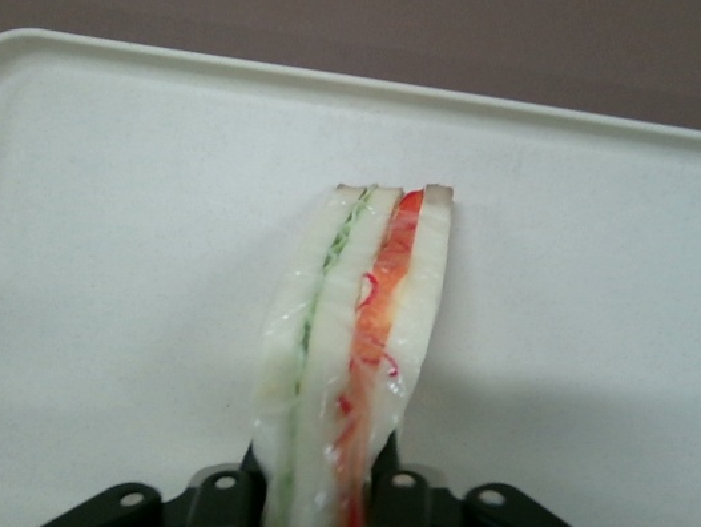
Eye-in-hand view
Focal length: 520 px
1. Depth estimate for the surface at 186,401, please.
212 mm.
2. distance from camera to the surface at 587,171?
208 mm.
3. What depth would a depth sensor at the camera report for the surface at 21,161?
221 mm.
